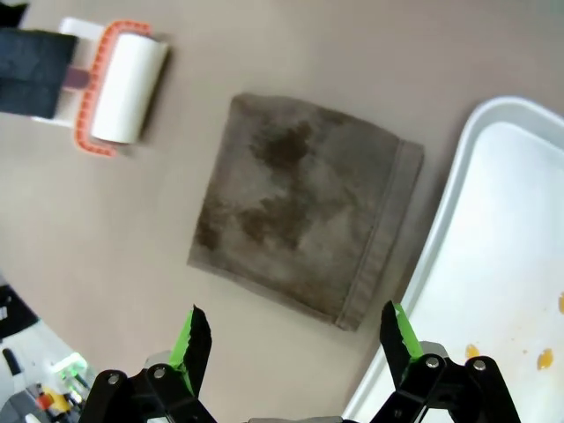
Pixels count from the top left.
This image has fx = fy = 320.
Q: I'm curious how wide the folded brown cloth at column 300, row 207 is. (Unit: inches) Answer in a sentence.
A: I'd say 6.4 inches.
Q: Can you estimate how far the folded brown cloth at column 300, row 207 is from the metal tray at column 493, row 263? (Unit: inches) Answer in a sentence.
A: I'd say 6.6 inches.
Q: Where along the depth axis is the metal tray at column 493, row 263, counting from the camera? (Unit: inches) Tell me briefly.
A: 8.7 inches.
